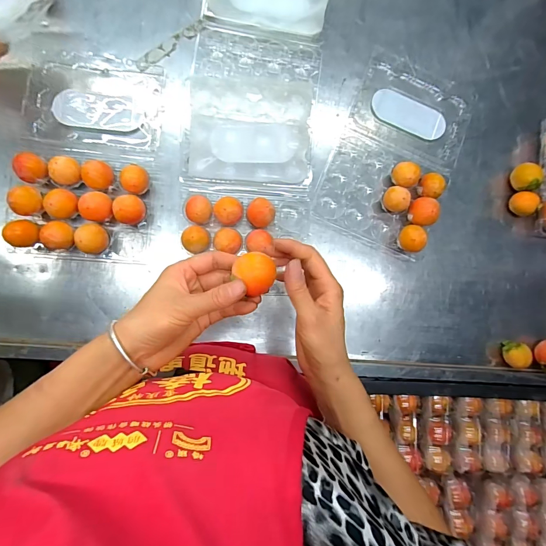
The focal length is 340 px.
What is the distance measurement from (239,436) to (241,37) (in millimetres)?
574

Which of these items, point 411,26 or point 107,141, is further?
point 411,26

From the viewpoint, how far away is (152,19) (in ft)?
1.822

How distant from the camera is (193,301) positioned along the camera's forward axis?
310mm

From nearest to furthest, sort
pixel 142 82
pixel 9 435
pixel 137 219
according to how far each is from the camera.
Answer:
pixel 9 435, pixel 137 219, pixel 142 82

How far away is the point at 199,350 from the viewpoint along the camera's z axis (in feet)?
1.401

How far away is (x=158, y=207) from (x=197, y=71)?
22.0cm

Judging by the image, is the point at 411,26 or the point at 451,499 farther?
the point at 411,26

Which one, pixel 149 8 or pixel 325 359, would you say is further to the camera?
pixel 149 8

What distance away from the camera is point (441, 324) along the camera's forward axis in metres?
0.566

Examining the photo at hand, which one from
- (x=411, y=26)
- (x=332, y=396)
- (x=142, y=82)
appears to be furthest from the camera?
(x=411, y=26)

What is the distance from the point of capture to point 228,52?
0.542m

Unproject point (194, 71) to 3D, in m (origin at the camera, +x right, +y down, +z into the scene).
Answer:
(-0.121, -0.312, 0.532)

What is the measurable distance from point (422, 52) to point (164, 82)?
0.451 m

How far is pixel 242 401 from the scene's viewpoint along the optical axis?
0.948 ft

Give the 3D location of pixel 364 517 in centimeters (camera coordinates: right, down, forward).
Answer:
(5.8, 15.4, 21.7)

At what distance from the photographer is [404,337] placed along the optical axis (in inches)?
22.10

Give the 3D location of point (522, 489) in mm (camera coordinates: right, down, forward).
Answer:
(409, 356, 564)

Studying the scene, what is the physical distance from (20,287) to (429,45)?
79.0 centimetres

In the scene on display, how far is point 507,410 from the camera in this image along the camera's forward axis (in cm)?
56.5

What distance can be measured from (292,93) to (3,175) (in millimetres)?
459

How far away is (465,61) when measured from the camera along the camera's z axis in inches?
24.22
